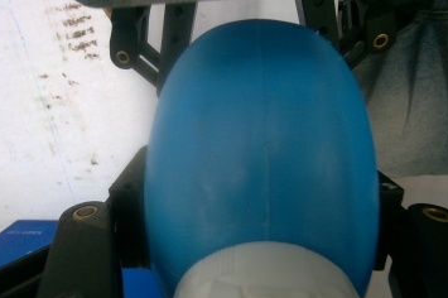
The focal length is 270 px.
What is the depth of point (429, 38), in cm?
34.8
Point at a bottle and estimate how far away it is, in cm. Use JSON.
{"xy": [260, 145], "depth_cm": 6.6}
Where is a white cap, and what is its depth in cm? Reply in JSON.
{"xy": [268, 278], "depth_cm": 5.4}
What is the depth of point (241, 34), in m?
0.078
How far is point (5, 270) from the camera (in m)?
0.067
